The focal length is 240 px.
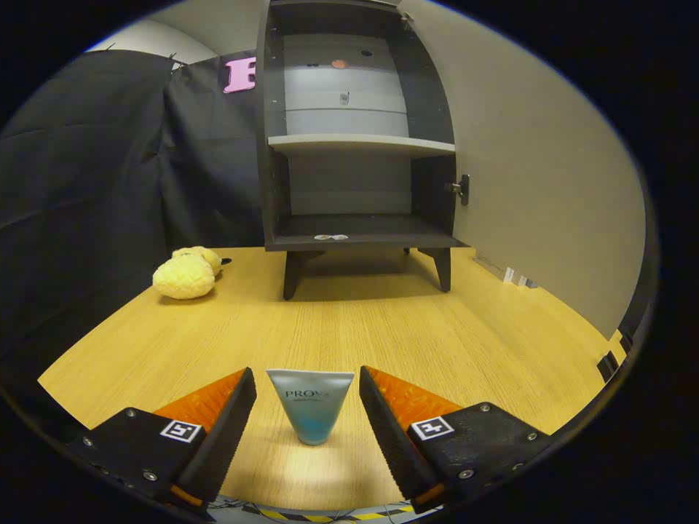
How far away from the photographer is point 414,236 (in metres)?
0.419

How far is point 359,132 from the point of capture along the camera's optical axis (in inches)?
21.92

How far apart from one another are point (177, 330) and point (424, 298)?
1.478ft

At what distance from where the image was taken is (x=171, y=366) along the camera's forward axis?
0.210m

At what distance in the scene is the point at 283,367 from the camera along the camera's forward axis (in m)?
0.254

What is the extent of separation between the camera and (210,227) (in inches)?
30.15

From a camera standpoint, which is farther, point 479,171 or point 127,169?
point 127,169

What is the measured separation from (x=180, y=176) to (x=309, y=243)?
713 millimetres

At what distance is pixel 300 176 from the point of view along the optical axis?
57.2cm

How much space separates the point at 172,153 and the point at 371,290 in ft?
2.938

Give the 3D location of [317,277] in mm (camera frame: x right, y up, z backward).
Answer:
(-71, -40, -515)

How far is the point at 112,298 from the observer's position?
0.424 meters

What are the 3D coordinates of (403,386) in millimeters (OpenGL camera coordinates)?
(34, -80, -114)

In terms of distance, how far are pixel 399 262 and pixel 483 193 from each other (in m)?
0.353

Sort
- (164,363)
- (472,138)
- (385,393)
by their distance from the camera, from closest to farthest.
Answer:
(385,393), (164,363), (472,138)

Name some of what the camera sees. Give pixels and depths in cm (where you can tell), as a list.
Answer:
- wooden table (348,321): 36.2 cm
- cabinet (358,131)
- plush toy (186,276): 35.5 cm
- small tube (311,405)

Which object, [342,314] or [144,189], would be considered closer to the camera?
[342,314]

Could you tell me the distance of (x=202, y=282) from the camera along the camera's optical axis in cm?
37.5
